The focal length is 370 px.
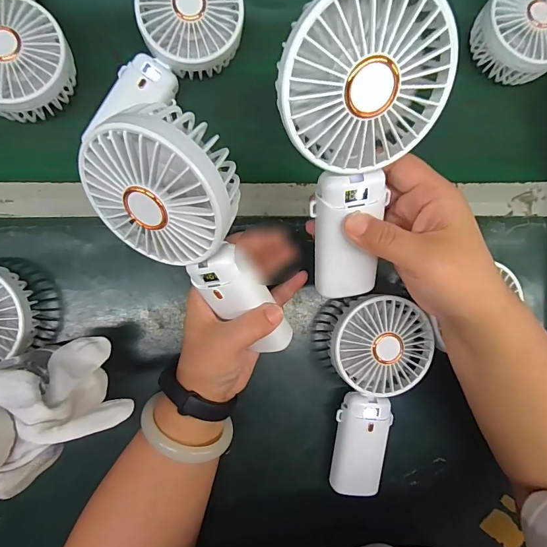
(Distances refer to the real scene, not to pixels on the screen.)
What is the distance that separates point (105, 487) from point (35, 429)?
0.406 feet

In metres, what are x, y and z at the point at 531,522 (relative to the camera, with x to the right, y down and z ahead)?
(0.197, 0.194, 0.284)

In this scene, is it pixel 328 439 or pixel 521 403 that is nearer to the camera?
pixel 521 403

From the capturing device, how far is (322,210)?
0.26 meters

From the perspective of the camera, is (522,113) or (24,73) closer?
(24,73)

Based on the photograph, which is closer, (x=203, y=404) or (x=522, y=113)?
(x=203, y=404)

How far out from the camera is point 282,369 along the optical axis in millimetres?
351

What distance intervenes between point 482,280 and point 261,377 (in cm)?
19.8

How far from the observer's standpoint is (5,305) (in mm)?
291

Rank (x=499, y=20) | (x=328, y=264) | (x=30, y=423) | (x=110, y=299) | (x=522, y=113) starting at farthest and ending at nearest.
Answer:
(x=522, y=113) > (x=499, y=20) > (x=110, y=299) > (x=328, y=264) > (x=30, y=423)

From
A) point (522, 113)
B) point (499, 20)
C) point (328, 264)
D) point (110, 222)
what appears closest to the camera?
point (110, 222)

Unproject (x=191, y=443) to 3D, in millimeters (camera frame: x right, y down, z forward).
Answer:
(-64, 132, 273)

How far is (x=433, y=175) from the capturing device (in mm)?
242

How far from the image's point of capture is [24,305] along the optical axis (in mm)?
279

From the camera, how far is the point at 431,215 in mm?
241

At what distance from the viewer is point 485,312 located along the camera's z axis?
0.24m

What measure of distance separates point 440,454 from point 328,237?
0.27 meters

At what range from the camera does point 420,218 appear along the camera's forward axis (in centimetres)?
24.6

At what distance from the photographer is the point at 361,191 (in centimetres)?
24.7

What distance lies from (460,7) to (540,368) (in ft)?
1.19

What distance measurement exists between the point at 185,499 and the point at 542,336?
0.943 ft

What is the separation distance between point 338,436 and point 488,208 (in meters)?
0.28

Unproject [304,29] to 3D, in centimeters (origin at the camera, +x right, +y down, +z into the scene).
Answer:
(1.3, -11.0, 18.7)
